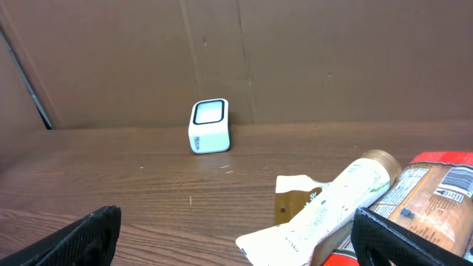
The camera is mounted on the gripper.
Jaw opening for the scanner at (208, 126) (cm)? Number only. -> 9.3
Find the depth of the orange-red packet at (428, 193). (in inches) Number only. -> 10.1
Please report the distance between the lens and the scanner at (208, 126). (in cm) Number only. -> 53.2
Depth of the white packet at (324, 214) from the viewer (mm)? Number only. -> 240
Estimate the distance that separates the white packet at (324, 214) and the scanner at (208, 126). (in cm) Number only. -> 34.1
